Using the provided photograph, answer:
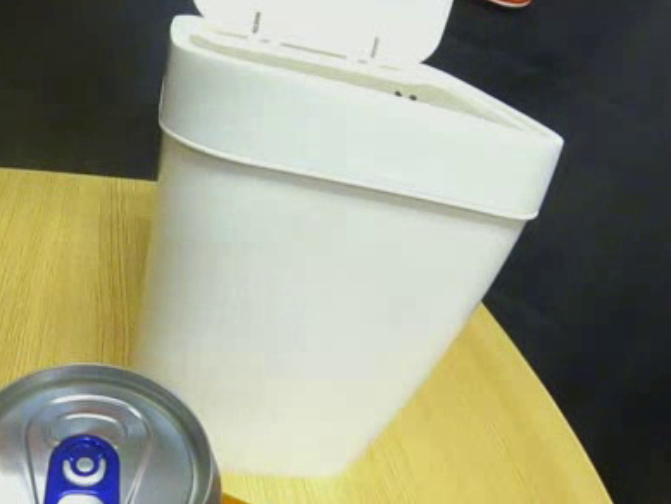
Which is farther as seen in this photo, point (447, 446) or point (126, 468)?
point (447, 446)

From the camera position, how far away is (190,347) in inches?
9.81

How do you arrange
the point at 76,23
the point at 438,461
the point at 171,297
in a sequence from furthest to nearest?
the point at 76,23 → the point at 438,461 → the point at 171,297

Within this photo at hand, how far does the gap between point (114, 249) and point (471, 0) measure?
56.9cm

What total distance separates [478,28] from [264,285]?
2.023 feet

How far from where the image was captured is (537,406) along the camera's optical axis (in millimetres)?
493

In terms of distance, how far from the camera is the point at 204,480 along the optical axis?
0.365ft

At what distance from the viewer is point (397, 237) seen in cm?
22.7

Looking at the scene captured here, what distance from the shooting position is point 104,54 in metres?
0.547

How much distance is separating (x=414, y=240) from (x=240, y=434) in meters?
0.151

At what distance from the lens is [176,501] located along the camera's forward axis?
0.347ft

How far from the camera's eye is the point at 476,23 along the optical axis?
2.206 feet

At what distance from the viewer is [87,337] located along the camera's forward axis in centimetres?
36.6

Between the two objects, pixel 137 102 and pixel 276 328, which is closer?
pixel 276 328

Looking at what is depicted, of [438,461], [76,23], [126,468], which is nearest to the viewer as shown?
[126,468]

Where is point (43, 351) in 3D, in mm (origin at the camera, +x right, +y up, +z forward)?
(-197, -80, 337)

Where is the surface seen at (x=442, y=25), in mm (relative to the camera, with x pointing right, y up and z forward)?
(108, 203, 424)

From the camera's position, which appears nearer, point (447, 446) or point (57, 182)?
point (447, 446)

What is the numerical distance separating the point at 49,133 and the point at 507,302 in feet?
2.539

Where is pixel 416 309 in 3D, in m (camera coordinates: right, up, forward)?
(0.039, -0.029, 0.255)

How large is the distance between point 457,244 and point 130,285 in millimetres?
305

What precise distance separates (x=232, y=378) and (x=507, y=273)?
0.749 meters

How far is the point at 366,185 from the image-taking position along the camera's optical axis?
0.209m
